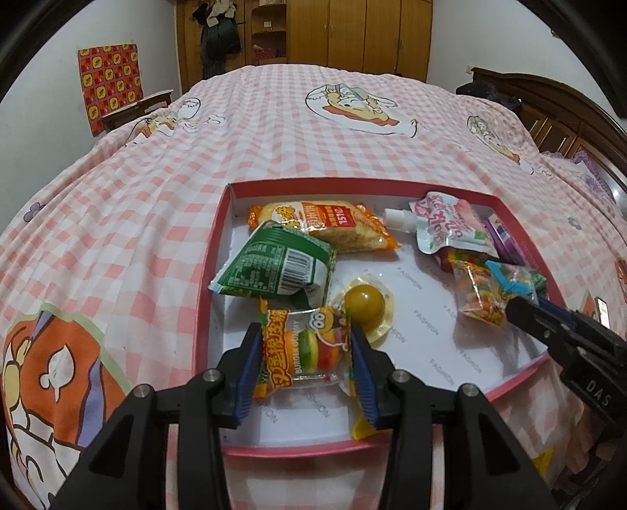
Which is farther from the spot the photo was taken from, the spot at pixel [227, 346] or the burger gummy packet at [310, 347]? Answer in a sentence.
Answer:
The spot at pixel [227, 346] lies farther out.
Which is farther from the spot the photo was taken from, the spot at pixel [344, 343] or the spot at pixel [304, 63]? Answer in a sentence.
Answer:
The spot at pixel [304, 63] lies farther out.
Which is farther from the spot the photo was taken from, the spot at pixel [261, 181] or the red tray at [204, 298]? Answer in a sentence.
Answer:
The spot at pixel [261, 181] lies farther out.
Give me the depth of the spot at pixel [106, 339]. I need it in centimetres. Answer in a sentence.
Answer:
It's 10.3 cm away.
